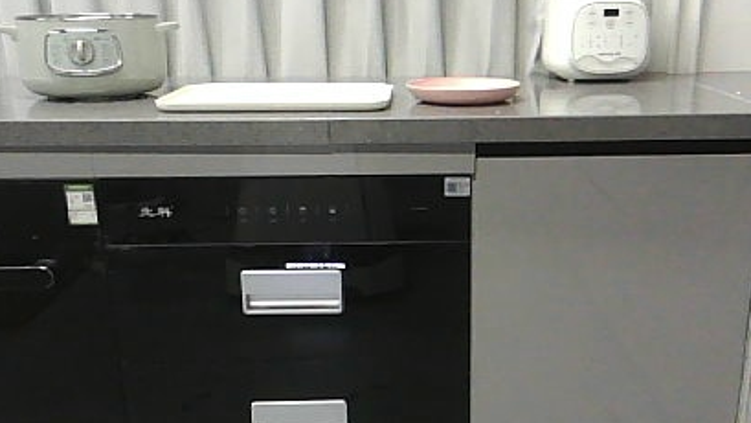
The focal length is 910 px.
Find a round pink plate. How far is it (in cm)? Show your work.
Pixel: (454, 94)
Edges: (410, 91), (516, 91)
Span in pixels = 516 - 410 = 106 px
Real span ~ 17.7 cm
Depth = focal length * real span / span in pixels = 910 * 17.7 / 106 = 152.0 cm
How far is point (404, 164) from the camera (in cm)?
141.8
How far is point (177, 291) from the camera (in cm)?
147.9
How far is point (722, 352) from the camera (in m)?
1.541
